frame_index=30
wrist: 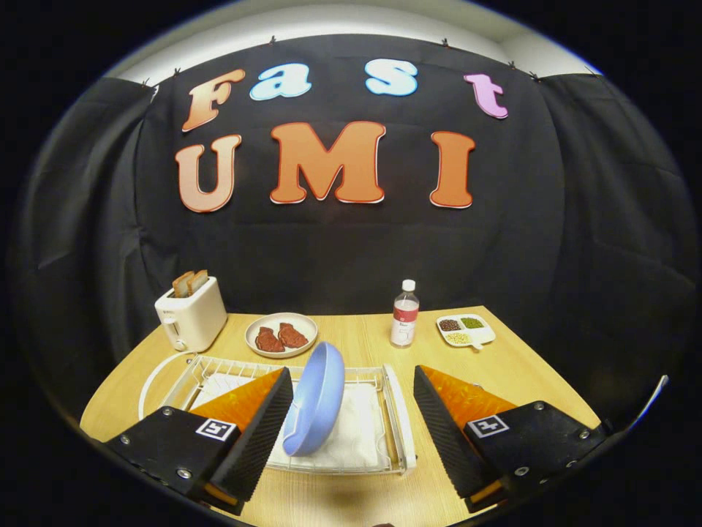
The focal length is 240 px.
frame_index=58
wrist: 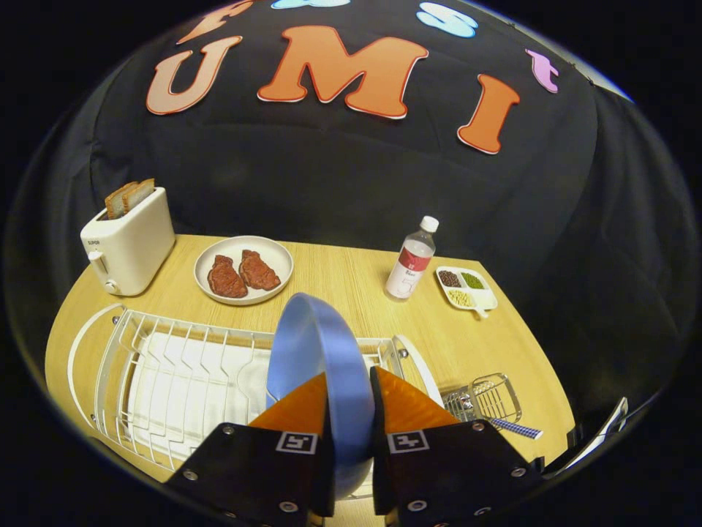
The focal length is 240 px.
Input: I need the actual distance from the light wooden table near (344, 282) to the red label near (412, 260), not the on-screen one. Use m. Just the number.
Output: 0.152
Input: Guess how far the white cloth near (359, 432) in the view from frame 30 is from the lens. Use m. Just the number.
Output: 0.281
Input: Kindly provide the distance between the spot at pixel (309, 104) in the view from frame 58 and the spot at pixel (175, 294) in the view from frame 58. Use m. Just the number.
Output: 0.518
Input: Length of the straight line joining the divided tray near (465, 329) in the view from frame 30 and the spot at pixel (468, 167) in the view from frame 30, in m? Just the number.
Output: 0.572
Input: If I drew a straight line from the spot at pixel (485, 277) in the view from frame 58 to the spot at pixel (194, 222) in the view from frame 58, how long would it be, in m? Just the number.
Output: 0.845
